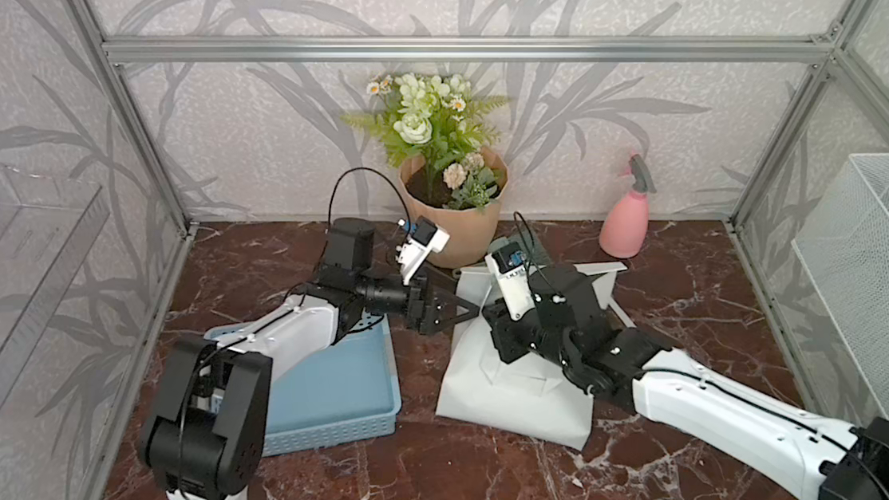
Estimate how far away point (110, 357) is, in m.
1.024
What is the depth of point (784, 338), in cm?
110.4
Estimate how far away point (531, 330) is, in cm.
71.7
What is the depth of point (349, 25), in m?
0.955
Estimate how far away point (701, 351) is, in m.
1.029
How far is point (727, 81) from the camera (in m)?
1.041
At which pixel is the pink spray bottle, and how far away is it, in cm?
(624, 234), 114.6 cm
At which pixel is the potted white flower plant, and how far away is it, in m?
(438, 129), 0.943 m
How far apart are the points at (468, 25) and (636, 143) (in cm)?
41.3
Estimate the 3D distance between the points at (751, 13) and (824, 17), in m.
0.118
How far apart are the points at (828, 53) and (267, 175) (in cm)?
102.5
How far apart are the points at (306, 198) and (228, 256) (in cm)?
19.9
